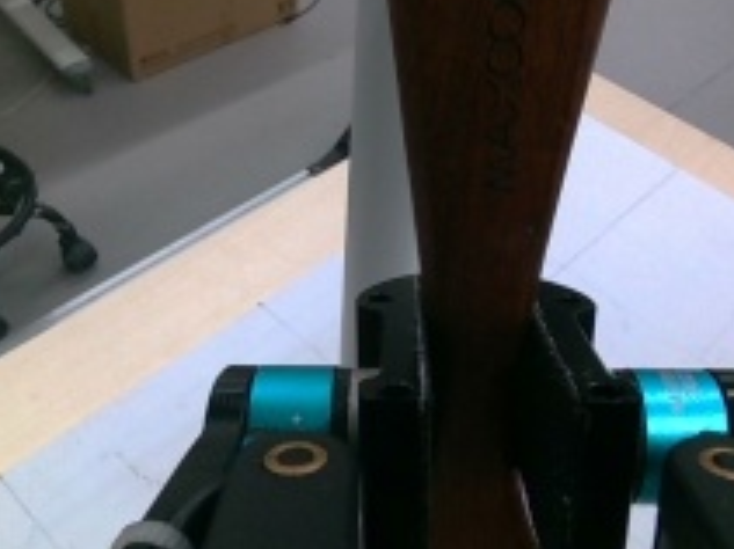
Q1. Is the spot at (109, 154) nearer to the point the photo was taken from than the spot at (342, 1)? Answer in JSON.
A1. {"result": true}

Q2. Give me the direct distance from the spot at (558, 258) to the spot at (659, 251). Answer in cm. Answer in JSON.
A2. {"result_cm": 9.1}

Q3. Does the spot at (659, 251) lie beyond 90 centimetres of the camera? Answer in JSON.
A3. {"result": false}

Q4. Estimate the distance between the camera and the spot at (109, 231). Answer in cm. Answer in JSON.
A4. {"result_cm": 148.0}

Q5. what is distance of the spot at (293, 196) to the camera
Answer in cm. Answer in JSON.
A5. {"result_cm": 65.3}

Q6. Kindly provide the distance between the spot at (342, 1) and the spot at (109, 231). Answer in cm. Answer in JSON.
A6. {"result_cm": 105.3}

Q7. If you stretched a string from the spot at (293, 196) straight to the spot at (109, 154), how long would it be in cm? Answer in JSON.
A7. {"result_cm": 110.2}

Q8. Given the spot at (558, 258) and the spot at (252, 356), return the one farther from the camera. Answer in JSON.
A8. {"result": "spot at (558, 258)"}

